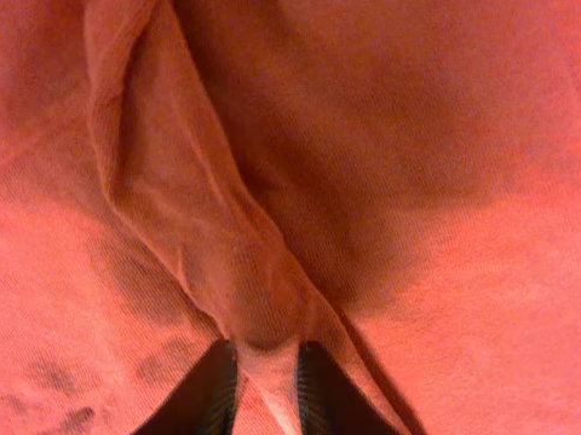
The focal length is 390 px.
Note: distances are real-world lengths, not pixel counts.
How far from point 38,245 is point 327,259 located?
75mm

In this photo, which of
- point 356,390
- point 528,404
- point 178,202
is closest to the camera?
point 356,390

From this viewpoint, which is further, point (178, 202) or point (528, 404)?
point (528, 404)

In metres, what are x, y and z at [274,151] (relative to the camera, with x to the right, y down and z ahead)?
(-0.004, -0.017, 0.098)

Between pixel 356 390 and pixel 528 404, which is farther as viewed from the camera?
pixel 528 404

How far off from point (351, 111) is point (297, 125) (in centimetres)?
1.4

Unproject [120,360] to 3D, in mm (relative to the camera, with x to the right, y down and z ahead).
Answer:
(-46, 39, 103)

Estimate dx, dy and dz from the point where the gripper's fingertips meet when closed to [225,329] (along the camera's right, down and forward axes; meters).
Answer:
(-0.009, -0.007, 0.000)

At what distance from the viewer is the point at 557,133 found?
0.10 m

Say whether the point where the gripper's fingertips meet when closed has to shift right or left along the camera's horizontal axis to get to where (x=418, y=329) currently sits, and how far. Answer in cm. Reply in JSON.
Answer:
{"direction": "right", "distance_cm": 4.2}

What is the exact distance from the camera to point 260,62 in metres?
0.09

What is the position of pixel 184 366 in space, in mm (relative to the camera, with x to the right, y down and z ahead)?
(-28, 39, 101)

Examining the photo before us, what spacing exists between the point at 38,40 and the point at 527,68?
11.6 cm

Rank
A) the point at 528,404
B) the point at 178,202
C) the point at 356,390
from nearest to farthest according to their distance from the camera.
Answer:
the point at 356,390, the point at 178,202, the point at 528,404

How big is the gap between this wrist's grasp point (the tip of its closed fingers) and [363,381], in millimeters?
32

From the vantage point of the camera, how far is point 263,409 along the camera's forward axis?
0.11m

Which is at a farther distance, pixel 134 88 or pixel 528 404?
pixel 528 404

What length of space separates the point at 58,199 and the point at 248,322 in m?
0.06

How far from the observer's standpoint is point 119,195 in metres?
0.09

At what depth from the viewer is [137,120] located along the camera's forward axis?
0.284 feet

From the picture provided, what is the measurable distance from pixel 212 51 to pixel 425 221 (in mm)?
68

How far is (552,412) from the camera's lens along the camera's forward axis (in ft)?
0.39

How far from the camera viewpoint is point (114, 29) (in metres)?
0.08

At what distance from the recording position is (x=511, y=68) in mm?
100

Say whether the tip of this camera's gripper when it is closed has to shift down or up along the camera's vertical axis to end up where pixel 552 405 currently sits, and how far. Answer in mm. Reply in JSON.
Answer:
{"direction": "down", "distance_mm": 20}

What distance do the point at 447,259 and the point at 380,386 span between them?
4.1 cm

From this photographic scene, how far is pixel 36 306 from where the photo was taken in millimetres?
102
